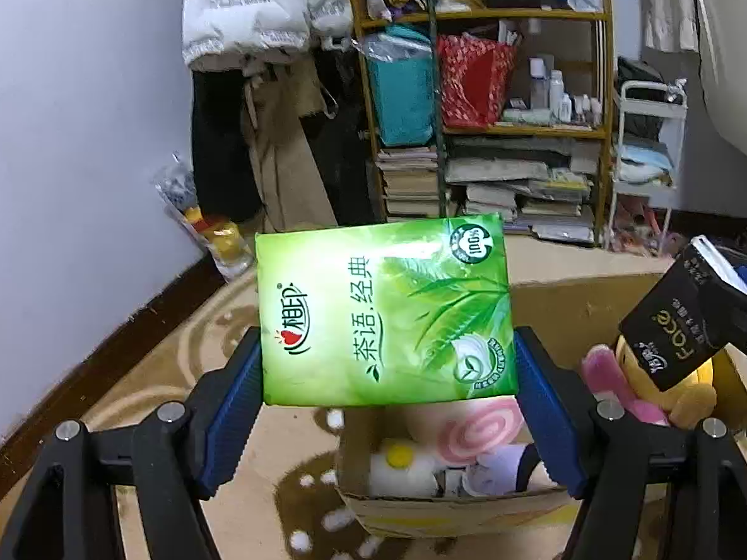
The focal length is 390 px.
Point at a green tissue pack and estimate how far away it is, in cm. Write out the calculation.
Position in the image: (387, 313)
Edge pixels: (261, 325), (509, 303)
Span in pixels = √((509 - 261)² + (325 - 303)²) = 249 px
Physical span ≈ 6.8 cm
Depth = focal length × physical span / span in pixels = 390 × 6.8 / 249 = 10.7 cm
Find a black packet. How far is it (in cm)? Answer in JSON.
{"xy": [664, 330], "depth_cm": 14.2}
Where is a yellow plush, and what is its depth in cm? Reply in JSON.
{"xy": [691, 401], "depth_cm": 16.9}
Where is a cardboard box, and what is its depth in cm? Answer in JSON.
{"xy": [572, 315], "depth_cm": 26.6}
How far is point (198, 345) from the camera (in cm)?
40.9
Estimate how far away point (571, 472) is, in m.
0.06
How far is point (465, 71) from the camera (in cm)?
95.2
